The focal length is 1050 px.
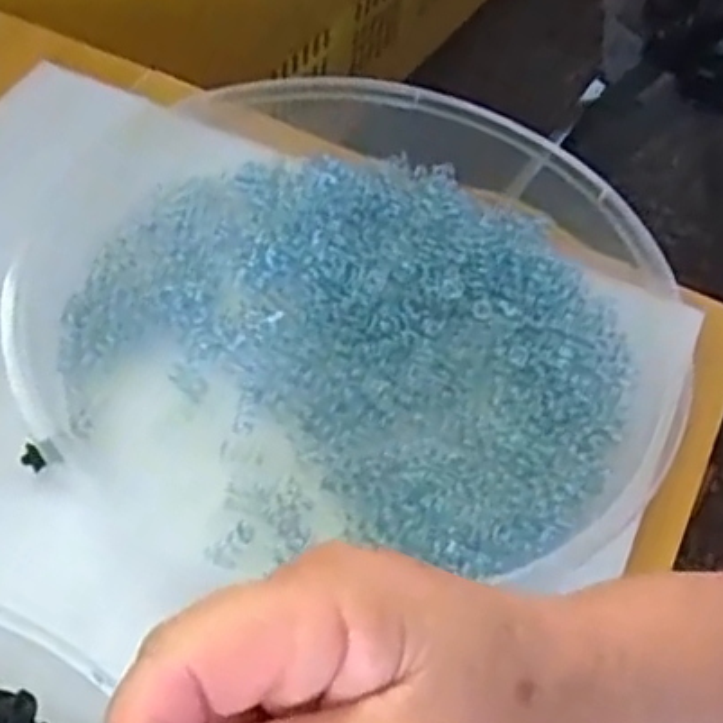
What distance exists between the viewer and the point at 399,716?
0.680 ft

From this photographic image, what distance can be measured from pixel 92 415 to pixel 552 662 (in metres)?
0.207

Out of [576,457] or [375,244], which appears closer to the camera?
[576,457]

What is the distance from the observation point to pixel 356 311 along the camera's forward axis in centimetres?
40.9

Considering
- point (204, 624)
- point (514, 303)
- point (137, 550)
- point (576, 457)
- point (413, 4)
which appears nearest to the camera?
point (204, 624)

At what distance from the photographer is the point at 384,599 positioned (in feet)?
0.705

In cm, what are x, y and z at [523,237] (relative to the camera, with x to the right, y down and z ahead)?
(6.9, -5.3, 44.5)

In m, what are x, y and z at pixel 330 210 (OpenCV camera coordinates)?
(-0.013, -0.065, 0.447)

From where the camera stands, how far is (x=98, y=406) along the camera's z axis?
378mm

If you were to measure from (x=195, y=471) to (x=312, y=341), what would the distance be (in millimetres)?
69

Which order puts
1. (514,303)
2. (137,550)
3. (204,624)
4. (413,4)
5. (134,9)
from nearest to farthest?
(204,624)
(137,550)
(514,303)
(134,9)
(413,4)

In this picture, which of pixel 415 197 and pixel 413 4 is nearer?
pixel 415 197

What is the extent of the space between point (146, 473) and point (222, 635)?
0.552 ft

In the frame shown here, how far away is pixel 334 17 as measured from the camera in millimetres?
1475

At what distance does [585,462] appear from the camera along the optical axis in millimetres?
380

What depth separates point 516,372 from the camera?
40.5cm

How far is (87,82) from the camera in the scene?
49.1 cm

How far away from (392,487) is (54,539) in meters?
0.113

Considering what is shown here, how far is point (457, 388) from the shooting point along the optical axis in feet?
1.304

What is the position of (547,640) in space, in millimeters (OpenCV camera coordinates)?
(40, 60, 229)

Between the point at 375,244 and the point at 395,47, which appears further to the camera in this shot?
the point at 395,47

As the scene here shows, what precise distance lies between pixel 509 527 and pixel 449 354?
0.077 metres

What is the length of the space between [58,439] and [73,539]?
0.133 feet
